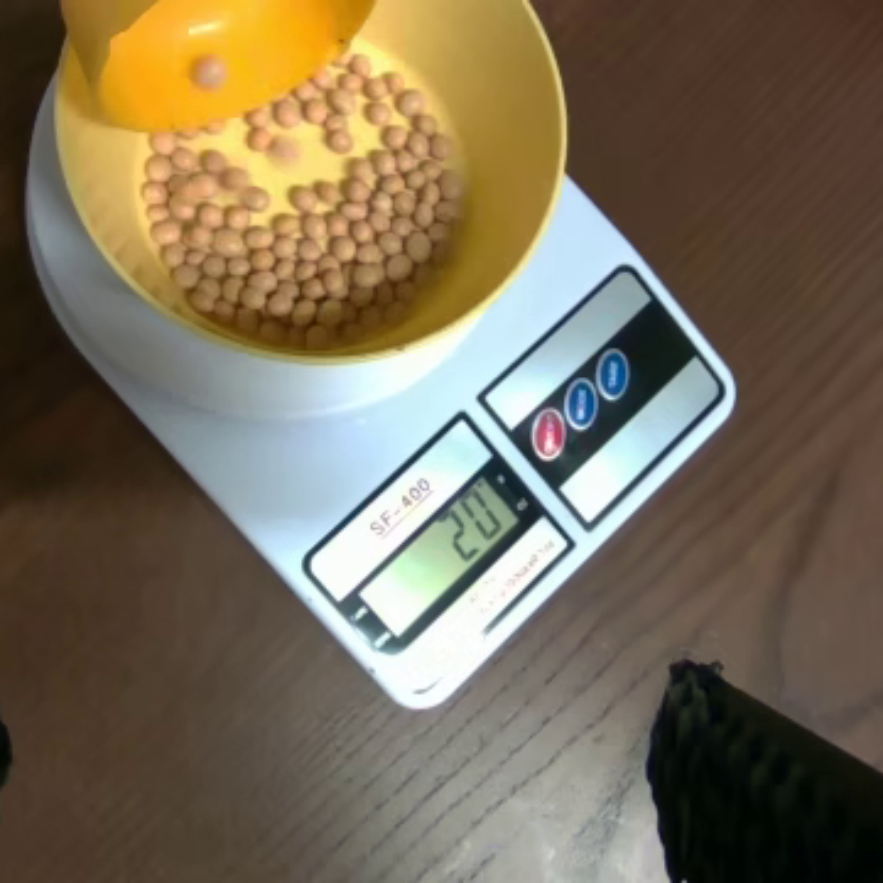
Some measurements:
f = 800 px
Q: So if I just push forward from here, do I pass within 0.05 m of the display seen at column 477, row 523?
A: No
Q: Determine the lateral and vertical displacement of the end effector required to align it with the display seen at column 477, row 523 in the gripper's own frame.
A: Right by 0.045 m and down by 0.057 m
